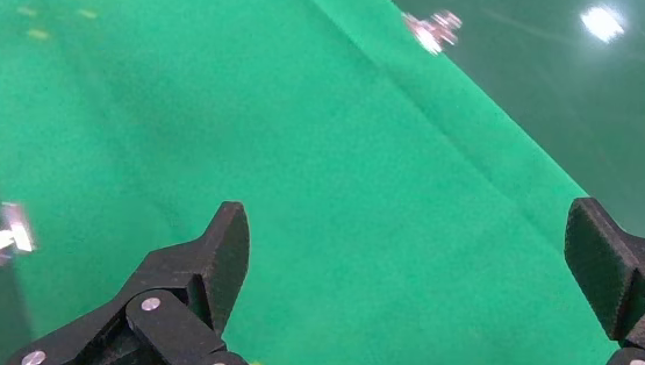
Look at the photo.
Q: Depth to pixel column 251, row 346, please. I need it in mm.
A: I'd say 516 mm.
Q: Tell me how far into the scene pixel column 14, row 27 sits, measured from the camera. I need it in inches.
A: Close to 31.7 in.
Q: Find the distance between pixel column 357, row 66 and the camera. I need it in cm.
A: About 65.7 cm from the camera.
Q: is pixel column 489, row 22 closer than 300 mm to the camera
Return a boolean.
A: false
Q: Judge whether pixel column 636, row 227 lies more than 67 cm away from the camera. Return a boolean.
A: false
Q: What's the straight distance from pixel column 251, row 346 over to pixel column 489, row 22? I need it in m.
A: roughly 0.493 m
